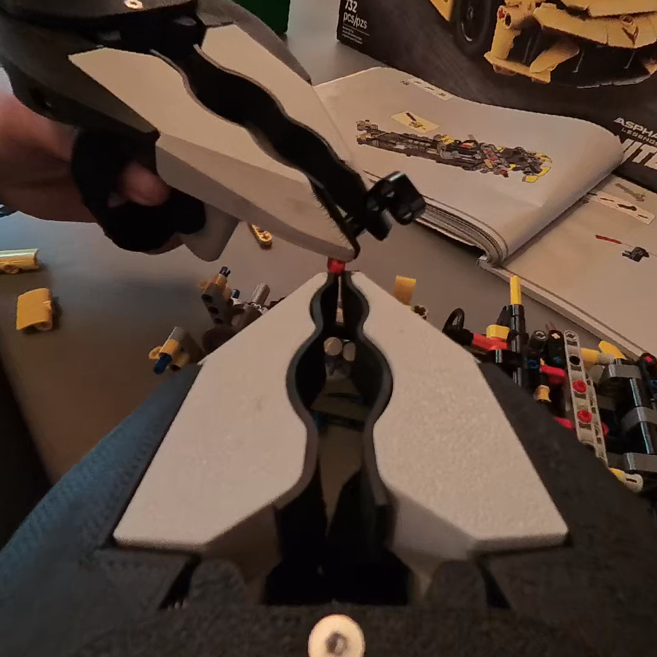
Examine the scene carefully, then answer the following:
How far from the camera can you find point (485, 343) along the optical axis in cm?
21.2

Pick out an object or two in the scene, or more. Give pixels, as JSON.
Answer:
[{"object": "thin red axle", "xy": [336, 267]}]

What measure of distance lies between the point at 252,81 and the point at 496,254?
0.186 m

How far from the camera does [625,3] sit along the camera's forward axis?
1.110 feet

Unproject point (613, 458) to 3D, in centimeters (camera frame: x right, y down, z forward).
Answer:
(12.6, 5.7, 20.2)

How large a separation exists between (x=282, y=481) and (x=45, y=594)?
0.105 ft

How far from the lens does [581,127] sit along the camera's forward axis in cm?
37.9

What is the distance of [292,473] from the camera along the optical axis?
0.241 feet

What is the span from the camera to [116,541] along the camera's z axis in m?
0.065

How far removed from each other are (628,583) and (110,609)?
64 millimetres

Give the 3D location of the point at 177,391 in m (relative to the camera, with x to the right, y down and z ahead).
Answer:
(-0.028, 0.012, 0.090)

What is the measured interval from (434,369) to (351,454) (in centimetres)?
12.5

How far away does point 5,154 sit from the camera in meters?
0.201

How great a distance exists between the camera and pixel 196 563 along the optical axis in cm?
6.3

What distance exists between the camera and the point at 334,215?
139mm
